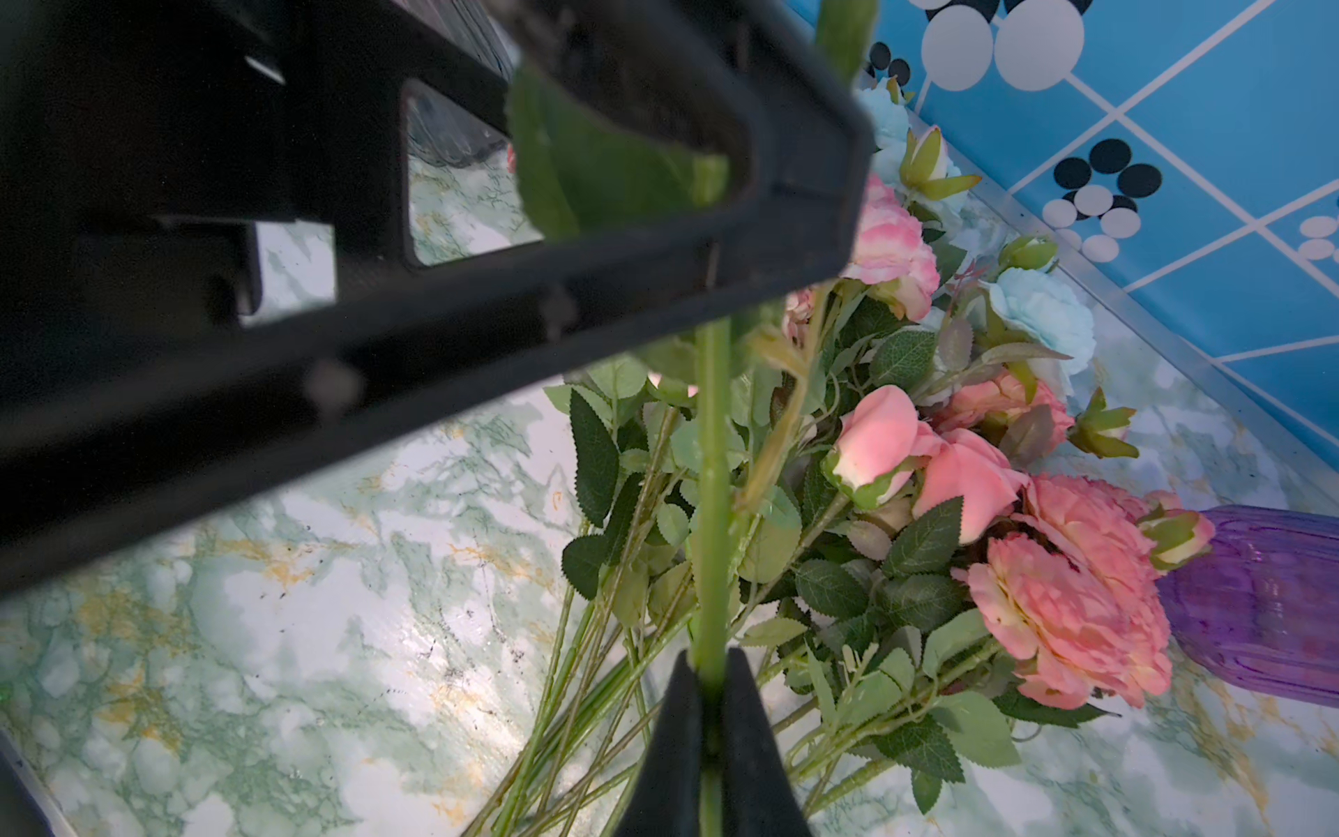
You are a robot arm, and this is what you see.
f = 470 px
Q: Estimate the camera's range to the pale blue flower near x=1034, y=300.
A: Roughly 0.248m from the viewpoint.
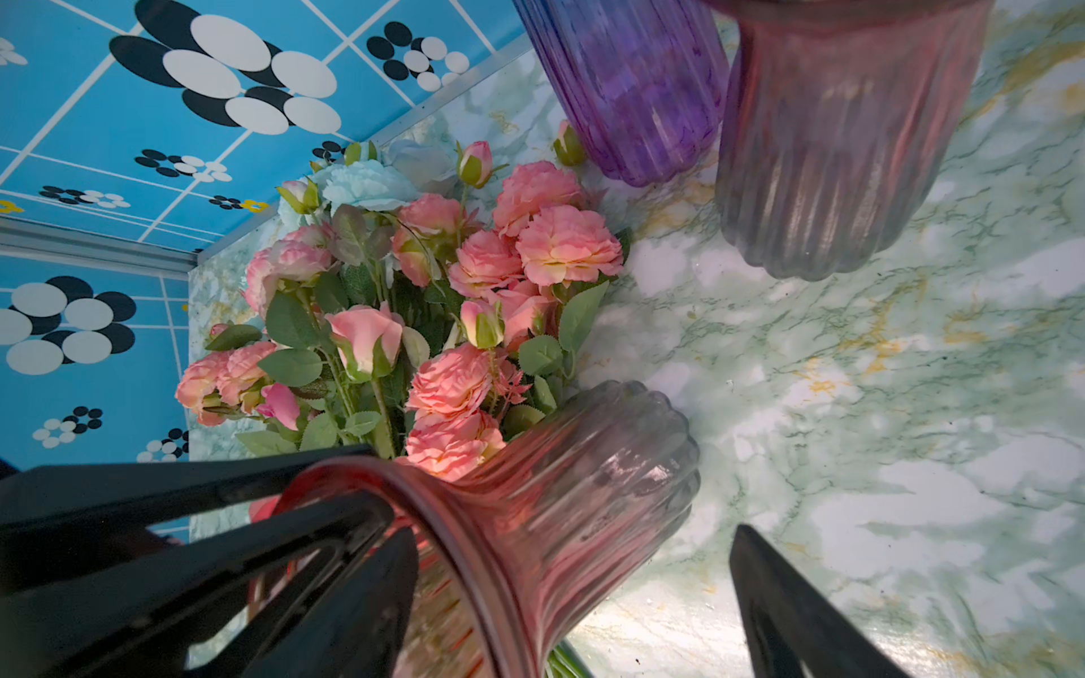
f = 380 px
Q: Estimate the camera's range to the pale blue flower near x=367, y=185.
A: Roughly 0.288m from the viewpoint.
